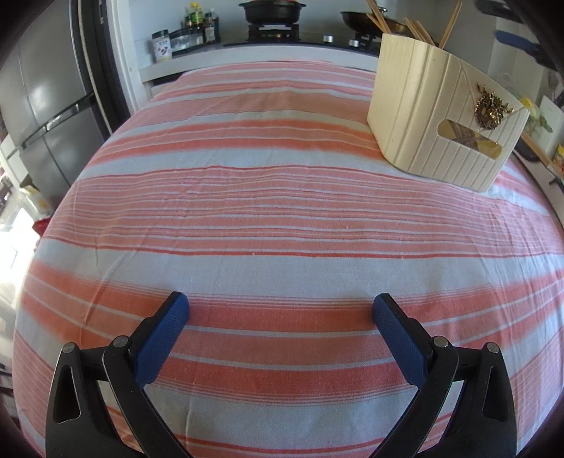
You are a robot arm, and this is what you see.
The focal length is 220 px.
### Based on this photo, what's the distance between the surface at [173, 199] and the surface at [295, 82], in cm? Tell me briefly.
The distance from the surface at [173, 199] to the surface at [295, 82] is 31.7 cm.

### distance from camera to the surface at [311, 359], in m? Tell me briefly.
The distance from the camera to the surface at [311, 359] is 0.092 m.

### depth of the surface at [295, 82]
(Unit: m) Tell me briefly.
Relative to the camera, the surface at [295, 82] sits at a depth of 0.321 m.

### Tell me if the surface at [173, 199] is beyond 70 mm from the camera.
Yes

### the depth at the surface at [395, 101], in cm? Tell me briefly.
In this image, the depth of the surface at [395, 101] is roughly 15.2 cm.

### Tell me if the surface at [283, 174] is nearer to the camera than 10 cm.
No

